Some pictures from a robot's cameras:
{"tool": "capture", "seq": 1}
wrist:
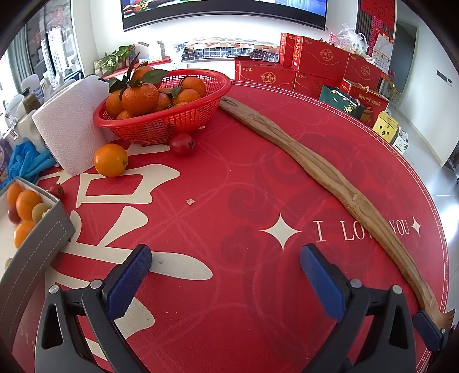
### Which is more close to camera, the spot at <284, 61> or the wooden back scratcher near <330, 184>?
The wooden back scratcher near <330, 184> is nearer the lens.

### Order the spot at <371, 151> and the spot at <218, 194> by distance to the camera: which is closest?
I'd say the spot at <218, 194>.

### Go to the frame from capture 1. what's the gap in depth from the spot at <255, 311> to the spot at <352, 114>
It's 0.699 m deeper.

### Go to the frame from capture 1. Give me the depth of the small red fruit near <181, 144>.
Roughly 0.157 m from the viewpoint.

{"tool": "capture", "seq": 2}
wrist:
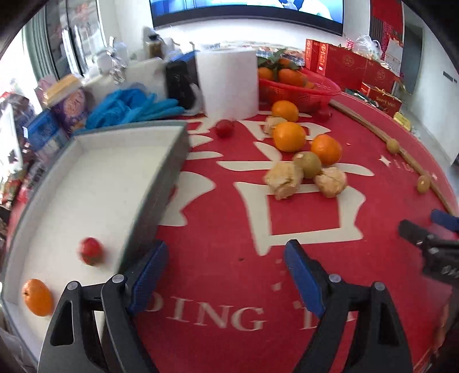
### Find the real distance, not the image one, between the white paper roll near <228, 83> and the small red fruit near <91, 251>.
Just about 0.225 m.

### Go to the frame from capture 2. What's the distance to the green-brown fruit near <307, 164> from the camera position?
Depth: 0.143 m.

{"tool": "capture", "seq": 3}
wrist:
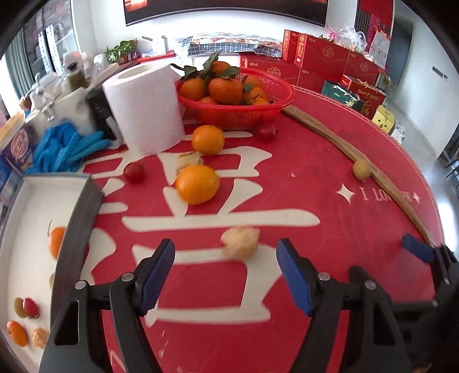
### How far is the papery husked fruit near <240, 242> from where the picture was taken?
The depth is 0.119 m.

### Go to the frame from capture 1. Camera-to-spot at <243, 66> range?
Maybe 0.961 m.

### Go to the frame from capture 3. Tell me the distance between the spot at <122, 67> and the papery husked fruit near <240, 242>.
Around 0.340 m, point to point.

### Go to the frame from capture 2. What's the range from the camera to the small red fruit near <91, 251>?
Roughly 0.101 m.

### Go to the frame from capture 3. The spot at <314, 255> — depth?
Around 0.133 m.

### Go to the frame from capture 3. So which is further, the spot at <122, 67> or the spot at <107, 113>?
It would be the spot at <122, 67>.

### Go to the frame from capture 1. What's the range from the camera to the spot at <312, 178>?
Looks like 0.153 m.

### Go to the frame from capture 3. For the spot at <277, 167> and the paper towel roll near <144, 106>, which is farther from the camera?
I think the spot at <277, 167>.

